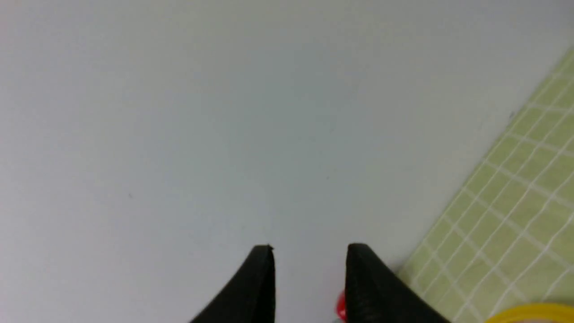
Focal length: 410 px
When the surface at 205,240 and the surface at 491,251 are compared by distance to the camera, the closer is the surface at 491,251.
Straight-line distance, the surface at 10,33 to the surface at 205,240: 0.354 m.
Along the camera's viewing axis, the surface at 27,89 is 0.510 m out.
In this image, the depth of the surface at 306,52 is roughly 0.519 m.
The camera is separated from the surface at 550,107 by 0.483 m.
The distance between the camera and the surface at 201,137 comes out to 0.551 m.
The depth at the surface at 10,33 is 0.481 m.
